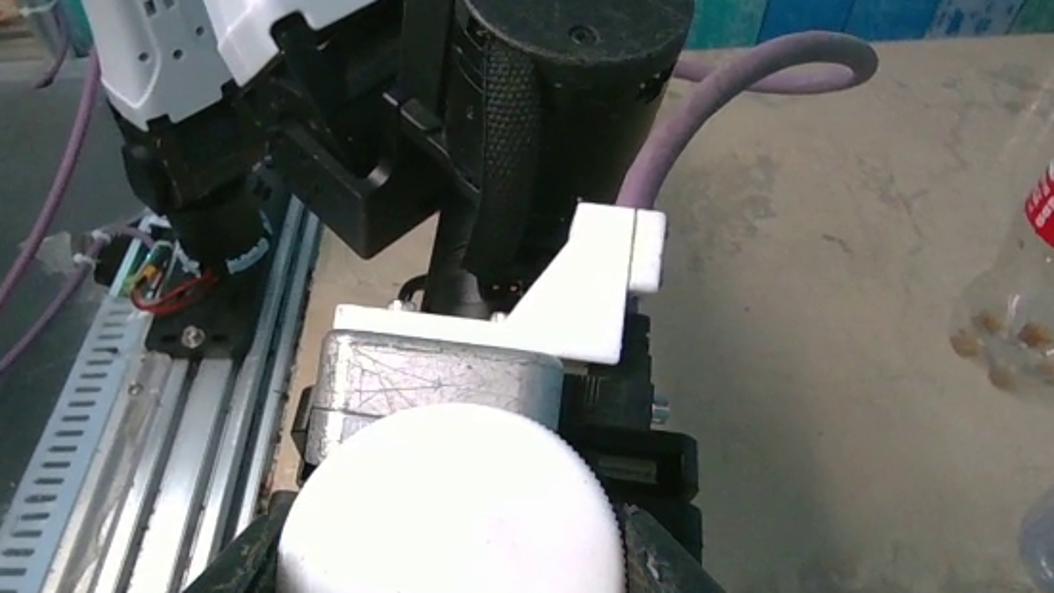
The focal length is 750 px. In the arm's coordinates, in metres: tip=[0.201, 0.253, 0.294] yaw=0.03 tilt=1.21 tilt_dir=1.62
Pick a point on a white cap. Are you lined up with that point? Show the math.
White cap: at (448, 578)
Spot straight below the gripper: (453, 551)
Gap right in the image ≈ 0.001 m
Gap up in the image ≈ -0.008 m
Image right, in the arm's axes = (cos(yaw), sin(yaw)) = (cos(0.03), sin(0.03)) = (1.000, 0.030)
Image up, in the arm's axes = (-sin(yaw), cos(yaw)) = (-0.030, 1.000)
Move = gap right × image right + gap up × image up = 0.001 × (1.000, 0.030) + (-0.008) × (-0.030, 1.000) = (0.001, -0.008) m
Goal = tip + move = (0.201, 0.253) + (0.001, -0.008) = (0.202, 0.245) m
Distance to move = √(0.001² + (-0.008)²) = 0.008 m
Lined up (within 0.02 m)? 0.008 < 0.02, so yes
